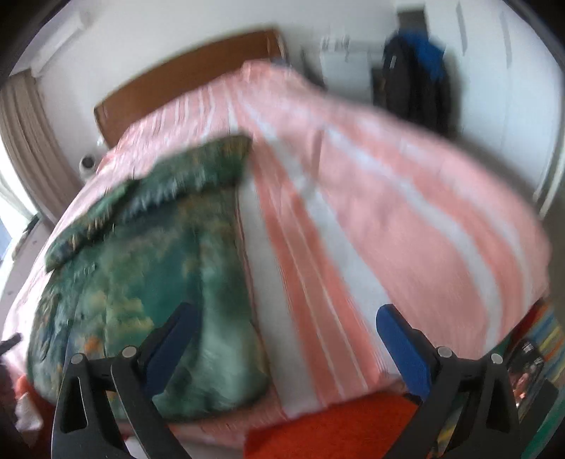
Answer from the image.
Find out if the spot at (387, 104) is farther than 300cm from the camera
=> no
How far off is the spot at (190, 369) from whoever took this picture?
=> 13.4cm
Tell me the distance between the camera and the spot at (218, 162).
=> 32.3cm
Depth of the spot at (281, 215) from the viewer?
=> 26.2cm
Any idea how far the spot at (176, 78) is from the spot at (218, 162)?
=> 176.7cm
The spot at (176, 78) or the spot at (289, 296), farther from camera?
=> the spot at (176, 78)
does the camera sit more than 20cm from the spot at (202, 415)
=> no
